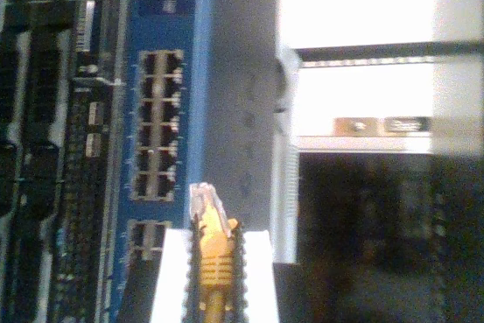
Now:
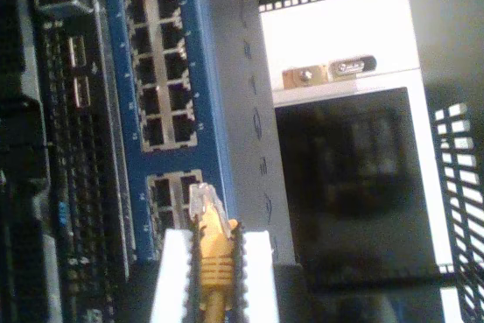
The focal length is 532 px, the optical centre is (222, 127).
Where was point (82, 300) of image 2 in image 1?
[63, 308]
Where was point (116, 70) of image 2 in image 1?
[122, 132]
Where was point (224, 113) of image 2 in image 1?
[203, 178]
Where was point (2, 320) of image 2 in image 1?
[1, 312]
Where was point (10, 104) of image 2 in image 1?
[39, 145]
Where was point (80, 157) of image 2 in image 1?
[82, 195]
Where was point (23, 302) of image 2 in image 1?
[19, 301]
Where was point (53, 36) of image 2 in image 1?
[81, 98]
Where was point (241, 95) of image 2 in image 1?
[230, 162]
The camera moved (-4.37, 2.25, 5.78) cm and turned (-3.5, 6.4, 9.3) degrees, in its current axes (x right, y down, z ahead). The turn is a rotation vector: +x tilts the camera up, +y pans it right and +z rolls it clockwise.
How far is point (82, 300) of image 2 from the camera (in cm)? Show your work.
Match in image 1: (63, 308)
Lens distortion: small
Corrected for the turn = (63, 308) rotated by (3.5, -6.4, -9.3) degrees = (30, 307)
Disparity in x = 30 - 82 = -52 px
Pixels from centre = 30 - 222 = -192 px
Depth = (focal length × move right - pixels from centre × move ahead) / disparity = (532 × (-4.37) - (-192) × 5.78) / (-52) = (-2324.84 - (-1109.76)) / (-52) = -1215.08 / (-52) = 23.4 cm
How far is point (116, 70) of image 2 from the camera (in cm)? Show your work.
Match in image 1: (122, 132)
Lens distortion: small
Corrected for the turn = (122, 132) rotated by (3.5, -6.4, -9.3) degrees = (59, 121)
Disparity in x = 59 - 116 = -57 px
Pixels from centre = 59 - 222 = -163 px
Depth = (focal length × move right - pixels from centre × move ahead) / disparity = (532 × (-4.37) - (-163) × 5.78) / (-57) = (-2324.84 - (-942.14)) / (-57) = -1382.7 / (-57) = 24.3 cm
